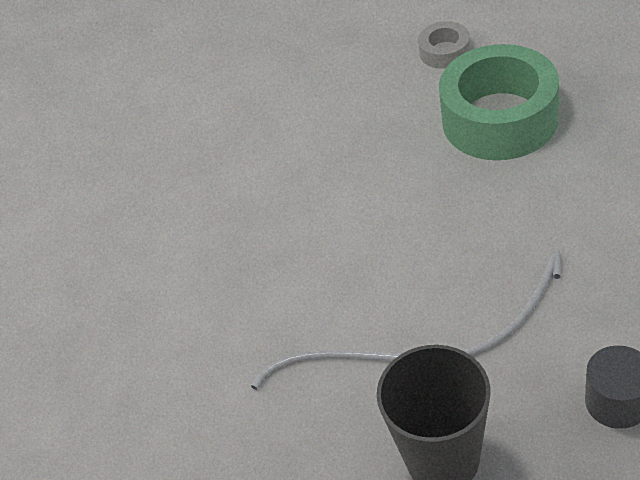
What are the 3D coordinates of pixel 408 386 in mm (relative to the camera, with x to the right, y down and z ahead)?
(65, 108, 796)

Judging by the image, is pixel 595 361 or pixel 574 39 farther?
pixel 574 39

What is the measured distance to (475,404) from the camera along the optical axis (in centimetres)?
78.9

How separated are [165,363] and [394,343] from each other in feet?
0.649

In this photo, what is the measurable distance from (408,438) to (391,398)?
5.3cm

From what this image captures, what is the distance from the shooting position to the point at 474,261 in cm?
94.6

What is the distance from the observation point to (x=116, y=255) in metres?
1.018

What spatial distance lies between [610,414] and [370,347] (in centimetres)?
20.4

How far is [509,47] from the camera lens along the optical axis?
105.1 cm

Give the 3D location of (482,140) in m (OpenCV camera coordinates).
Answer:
(0.152, -0.093, 1.006)

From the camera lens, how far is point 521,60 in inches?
40.82

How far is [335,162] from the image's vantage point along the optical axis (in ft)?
3.456

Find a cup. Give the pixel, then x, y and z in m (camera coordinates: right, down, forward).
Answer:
(436,408), at (0.089, 0.129, 0.822)

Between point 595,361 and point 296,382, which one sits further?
point 296,382

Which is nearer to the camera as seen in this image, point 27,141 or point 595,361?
point 595,361

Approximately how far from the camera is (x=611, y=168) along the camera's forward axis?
0.992 m

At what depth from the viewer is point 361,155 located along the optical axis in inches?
41.50

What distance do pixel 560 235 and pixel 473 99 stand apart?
19.6cm
